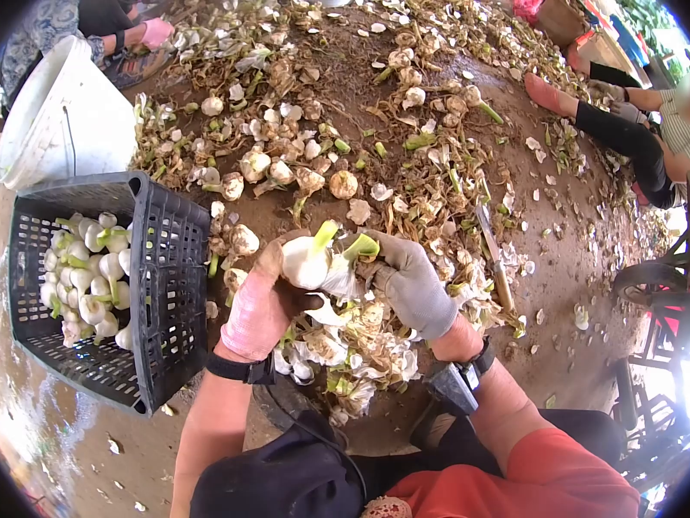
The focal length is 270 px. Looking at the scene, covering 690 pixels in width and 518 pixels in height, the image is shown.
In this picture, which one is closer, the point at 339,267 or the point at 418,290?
the point at 418,290

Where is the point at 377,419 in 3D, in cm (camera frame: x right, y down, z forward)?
(6.7, 33.6, 48.1)

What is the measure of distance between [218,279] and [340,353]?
0.252 meters

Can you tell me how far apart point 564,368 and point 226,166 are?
3.536 feet

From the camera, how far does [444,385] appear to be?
23.0 cm

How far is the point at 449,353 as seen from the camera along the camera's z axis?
265mm

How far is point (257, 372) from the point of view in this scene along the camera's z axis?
0.880ft

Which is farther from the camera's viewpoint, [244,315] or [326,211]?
[326,211]

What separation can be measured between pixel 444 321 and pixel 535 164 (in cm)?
62.7

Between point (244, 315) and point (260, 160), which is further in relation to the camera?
point (260, 160)

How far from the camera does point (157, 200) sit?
0.852ft

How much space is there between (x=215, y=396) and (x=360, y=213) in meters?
0.373

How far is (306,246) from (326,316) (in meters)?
0.160

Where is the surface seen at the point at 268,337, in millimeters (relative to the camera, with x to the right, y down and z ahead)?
(-81, 85, 268)

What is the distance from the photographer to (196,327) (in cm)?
41.1

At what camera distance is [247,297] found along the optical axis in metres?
0.233

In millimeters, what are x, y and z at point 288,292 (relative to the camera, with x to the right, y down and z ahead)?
(-65, 39, 299)

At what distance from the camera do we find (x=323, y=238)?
23.5 centimetres

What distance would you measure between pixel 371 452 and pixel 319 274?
47.5 centimetres

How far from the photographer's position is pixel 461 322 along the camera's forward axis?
0.835 feet

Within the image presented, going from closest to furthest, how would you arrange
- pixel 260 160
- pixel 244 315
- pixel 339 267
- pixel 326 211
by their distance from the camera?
pixel 244 315 → pixel 339 267 → pixel 260 160 → pixel 326 211

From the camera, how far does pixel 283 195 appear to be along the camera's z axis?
0.464m

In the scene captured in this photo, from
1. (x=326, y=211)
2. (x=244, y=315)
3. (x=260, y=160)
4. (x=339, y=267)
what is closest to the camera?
(x=244, y=315)
